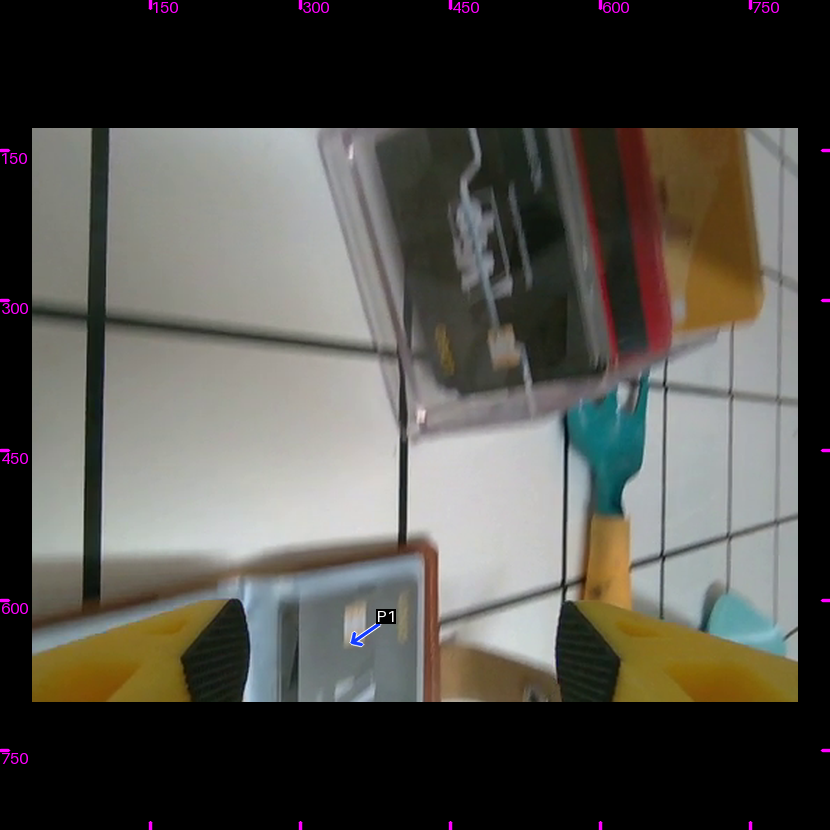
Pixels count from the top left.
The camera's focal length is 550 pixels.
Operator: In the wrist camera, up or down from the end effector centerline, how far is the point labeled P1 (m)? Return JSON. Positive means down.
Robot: {"down_m": 0.063}
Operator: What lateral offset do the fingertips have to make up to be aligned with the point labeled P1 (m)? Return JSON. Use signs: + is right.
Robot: {"right_m": -0.014}
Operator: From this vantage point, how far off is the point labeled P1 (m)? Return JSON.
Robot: {"estimate_m": 0.170}
